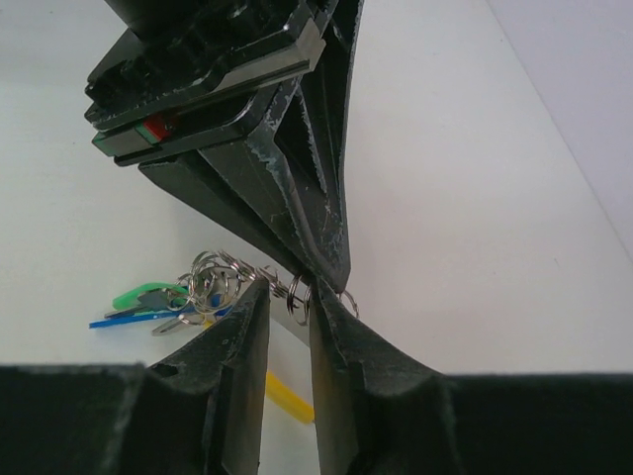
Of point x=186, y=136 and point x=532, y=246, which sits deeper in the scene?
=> Point x=532, y=246, it's more distant.
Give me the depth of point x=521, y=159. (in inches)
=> Looks like 20.4 inches.
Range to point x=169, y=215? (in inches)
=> Estimated at 9.7 inches.
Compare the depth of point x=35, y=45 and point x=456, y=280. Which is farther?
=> That would be point x=456, y=280.
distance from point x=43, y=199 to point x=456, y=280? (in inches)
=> I get 11.9 inches.
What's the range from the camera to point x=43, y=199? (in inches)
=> About 8.4 inches.
